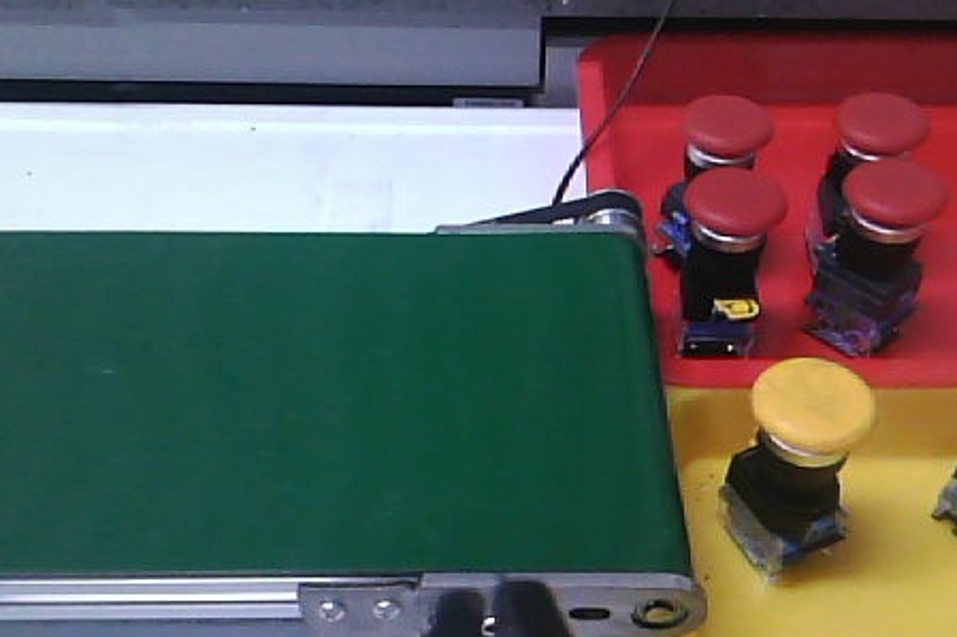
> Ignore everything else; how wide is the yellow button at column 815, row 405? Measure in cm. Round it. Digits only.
4
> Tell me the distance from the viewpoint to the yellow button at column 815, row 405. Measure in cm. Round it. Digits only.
32
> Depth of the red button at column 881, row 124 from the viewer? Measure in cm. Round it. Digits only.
43
